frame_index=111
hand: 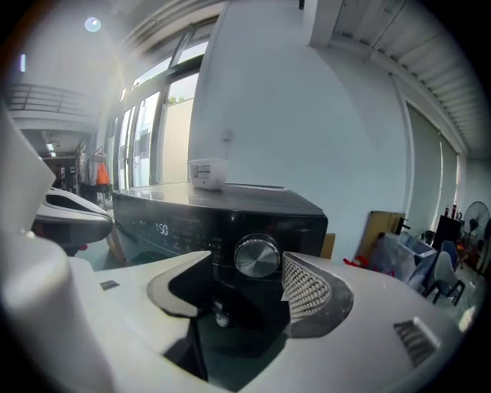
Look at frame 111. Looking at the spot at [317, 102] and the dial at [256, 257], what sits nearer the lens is the dial at [256, 257].
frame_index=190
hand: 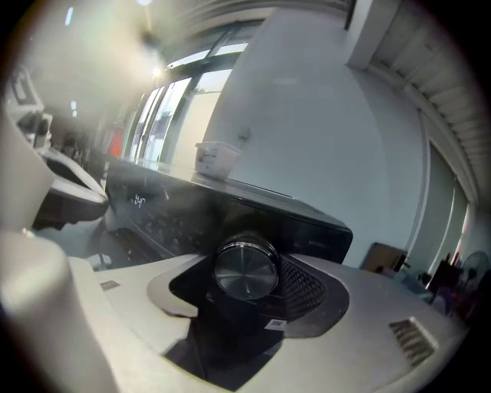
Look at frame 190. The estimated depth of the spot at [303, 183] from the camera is 77.8 centimetres.
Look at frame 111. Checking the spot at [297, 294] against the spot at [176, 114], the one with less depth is the spot at [297, 294].
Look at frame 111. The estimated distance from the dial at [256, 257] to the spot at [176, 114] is 201.5 centimetres.
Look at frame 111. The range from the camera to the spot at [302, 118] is 74.6 centimetres.
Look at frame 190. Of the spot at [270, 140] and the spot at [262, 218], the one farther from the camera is the spot at [270, 140].
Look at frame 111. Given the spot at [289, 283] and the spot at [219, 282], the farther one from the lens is the spot at [219, 282].
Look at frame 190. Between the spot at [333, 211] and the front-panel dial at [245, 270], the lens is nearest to the front-panel dial at [245, 270].
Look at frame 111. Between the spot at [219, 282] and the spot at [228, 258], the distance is 5.8 centimetres.
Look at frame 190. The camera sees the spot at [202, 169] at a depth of 33.0 centimetres.
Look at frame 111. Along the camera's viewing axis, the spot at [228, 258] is 16.8 centimetres out.
